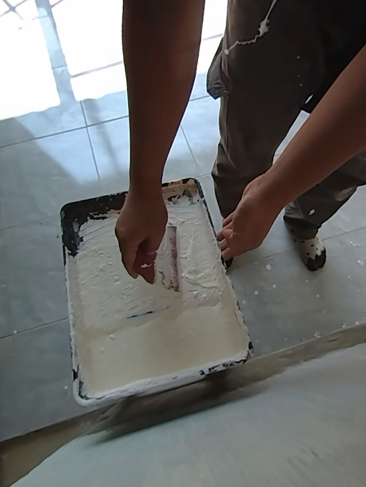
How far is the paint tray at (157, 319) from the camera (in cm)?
50.0
